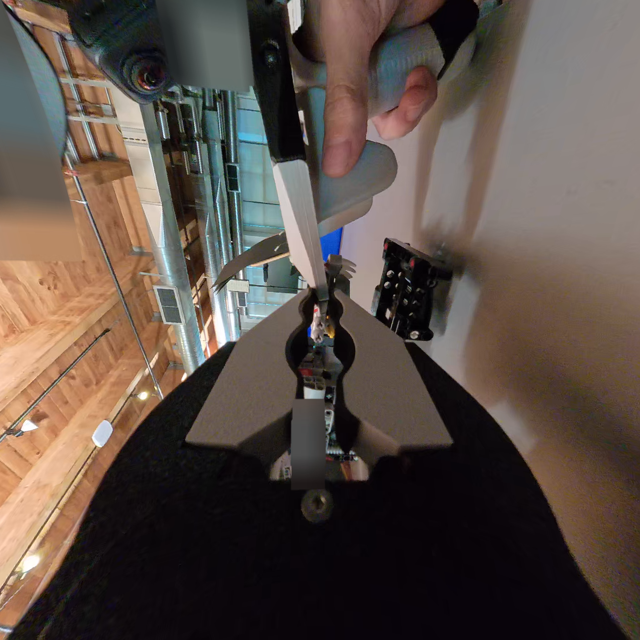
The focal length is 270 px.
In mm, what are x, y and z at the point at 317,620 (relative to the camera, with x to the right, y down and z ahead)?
(0, 42, 38)

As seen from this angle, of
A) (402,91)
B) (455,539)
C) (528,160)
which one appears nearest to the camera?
(455,539)

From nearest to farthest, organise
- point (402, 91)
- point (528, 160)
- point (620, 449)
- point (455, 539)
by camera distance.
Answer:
point (455, 539)
point (620, 449)
point (528, 160)
point (402, 91)

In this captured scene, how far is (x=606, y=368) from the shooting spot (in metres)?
0.07

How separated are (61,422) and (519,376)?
4.49 metres

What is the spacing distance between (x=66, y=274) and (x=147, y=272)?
99.3 centimetres

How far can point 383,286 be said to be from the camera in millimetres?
180

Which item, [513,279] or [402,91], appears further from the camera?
[402,91]

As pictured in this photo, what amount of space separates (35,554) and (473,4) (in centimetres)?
503.9

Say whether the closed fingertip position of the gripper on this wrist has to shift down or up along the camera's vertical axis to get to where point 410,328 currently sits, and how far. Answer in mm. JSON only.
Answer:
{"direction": "down", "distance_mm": 19}

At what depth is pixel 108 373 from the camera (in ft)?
12.73

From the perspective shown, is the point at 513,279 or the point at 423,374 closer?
the point at 423,374

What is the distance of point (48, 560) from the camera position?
10.099 feet

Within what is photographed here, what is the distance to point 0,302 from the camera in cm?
241.6

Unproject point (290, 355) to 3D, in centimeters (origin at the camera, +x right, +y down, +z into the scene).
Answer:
(-1.0, 1.2, 9.3)

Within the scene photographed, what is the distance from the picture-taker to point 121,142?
3463 mm

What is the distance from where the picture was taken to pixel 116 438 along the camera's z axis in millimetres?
4162

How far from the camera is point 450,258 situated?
158mm

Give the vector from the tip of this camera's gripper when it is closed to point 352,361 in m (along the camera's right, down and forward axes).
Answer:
(0.011, 0.028, -0.064)

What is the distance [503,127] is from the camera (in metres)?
0.12

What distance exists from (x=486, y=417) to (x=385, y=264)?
12.6 centimetres

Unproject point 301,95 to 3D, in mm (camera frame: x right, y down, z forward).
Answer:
(-9, -107, 128)

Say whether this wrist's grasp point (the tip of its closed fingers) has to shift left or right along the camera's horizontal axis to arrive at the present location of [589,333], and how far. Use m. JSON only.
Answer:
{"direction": "right", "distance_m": 0.080}

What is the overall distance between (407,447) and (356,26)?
15.7 centimetres

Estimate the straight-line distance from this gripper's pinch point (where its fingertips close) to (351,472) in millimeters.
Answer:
325

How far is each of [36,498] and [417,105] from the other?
4.16 meters

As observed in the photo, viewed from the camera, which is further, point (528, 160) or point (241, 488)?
point (528, 160)
